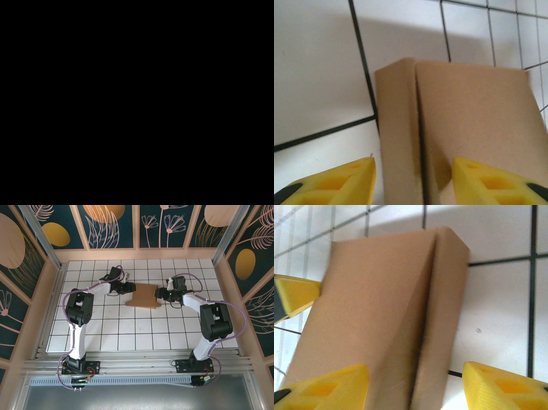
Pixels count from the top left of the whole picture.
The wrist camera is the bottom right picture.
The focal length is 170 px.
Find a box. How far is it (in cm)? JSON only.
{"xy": [372, 299], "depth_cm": 13.5}
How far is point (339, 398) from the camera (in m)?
0.06
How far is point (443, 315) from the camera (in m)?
0.13
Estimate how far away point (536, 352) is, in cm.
12.1
